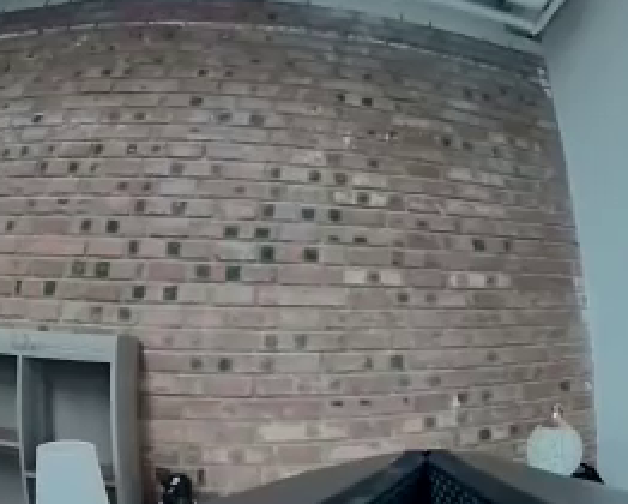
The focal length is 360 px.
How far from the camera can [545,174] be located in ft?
3.683

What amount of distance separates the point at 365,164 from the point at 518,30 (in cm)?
105.8

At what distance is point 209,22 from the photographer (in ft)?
3.997

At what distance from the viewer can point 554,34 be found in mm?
1227

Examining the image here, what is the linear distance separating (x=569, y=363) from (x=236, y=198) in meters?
1.153

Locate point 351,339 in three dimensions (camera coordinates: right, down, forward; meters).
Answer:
(0.093, 0.232, 0.948)

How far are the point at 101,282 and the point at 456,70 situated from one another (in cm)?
134.4

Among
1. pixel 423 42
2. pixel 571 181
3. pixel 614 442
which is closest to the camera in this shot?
pixel 614 442

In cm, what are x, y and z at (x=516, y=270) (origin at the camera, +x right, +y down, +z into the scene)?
(63.3, 5.1, 101.9)

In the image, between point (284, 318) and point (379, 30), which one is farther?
point (379, 30)

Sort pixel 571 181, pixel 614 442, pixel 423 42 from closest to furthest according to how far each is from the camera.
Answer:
pixel 614 442 < pixel 571 181 < pixel 423 42

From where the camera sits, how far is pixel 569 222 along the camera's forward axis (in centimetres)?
107.5

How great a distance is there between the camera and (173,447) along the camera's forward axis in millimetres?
863

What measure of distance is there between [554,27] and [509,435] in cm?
167.3

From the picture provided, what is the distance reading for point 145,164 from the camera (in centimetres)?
106.1

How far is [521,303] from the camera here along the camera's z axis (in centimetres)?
98.9

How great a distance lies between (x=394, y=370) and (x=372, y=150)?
2.181ft

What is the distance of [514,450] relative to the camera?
0.864 meters

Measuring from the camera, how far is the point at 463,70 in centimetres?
122.7

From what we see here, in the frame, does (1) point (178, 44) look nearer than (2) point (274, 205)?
No

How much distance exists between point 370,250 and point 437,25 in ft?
3.296

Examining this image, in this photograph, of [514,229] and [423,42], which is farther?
[423,42]

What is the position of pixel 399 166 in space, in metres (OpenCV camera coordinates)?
(0.254, -0.268, 1.093)
